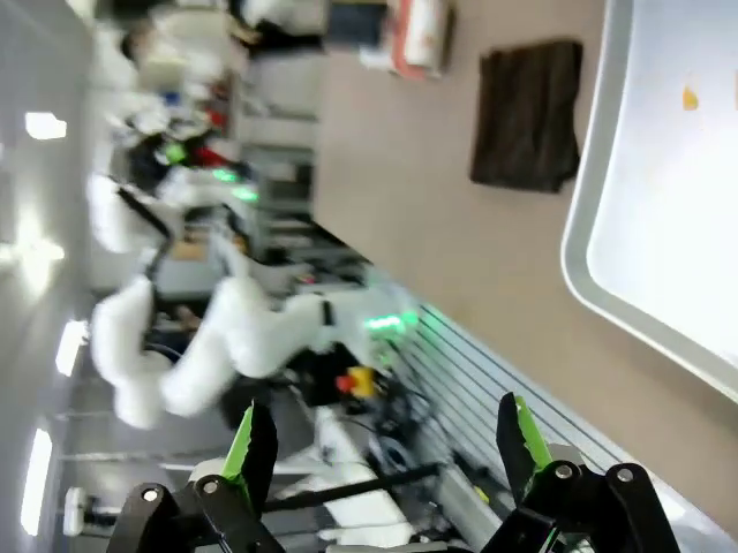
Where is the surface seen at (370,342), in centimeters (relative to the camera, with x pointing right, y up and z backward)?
(0.3, -12.8, -93.5)

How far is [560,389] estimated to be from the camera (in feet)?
1.351

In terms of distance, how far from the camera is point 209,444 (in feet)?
10.947

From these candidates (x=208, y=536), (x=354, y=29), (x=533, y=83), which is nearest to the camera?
(x=208, y=536)

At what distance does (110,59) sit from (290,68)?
10.054 feet

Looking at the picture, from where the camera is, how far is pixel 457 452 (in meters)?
0.784

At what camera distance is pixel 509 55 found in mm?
422

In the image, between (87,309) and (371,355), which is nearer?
(371,355)

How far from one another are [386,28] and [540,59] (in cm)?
25.2

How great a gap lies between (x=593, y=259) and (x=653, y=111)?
15.4cm

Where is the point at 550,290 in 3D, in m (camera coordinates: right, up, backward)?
(0.194, -0.006, -0.423)

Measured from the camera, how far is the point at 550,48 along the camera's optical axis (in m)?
0.369

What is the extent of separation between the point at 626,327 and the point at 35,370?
3.946m

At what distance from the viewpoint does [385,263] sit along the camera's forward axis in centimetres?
73.3

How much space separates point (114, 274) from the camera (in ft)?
17.283

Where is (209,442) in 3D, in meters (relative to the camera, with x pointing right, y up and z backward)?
(-1.408, -1.387, -3.351)

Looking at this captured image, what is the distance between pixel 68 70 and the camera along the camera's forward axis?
144.39 inches

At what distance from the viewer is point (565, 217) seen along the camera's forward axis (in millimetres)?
397

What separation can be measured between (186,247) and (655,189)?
328.7 cm

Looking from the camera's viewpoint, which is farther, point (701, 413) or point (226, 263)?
point (226, 263)

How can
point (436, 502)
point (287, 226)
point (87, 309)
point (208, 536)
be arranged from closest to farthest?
point (208, 536) → point (436, 502) → point (287, 226) → point (87, 309)

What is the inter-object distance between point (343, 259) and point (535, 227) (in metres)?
2.177

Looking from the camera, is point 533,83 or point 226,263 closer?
point 533,83
